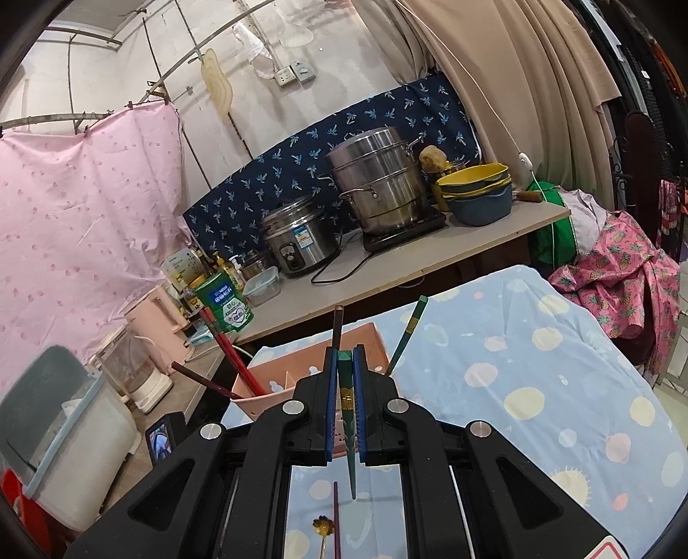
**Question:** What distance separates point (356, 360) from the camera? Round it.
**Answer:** 11cm

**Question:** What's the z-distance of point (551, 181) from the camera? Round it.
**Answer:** 90cm

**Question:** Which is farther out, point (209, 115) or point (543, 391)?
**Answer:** point (209, 115)

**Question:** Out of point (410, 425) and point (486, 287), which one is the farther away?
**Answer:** point (486, 287)

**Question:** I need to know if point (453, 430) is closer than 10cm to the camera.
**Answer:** yes

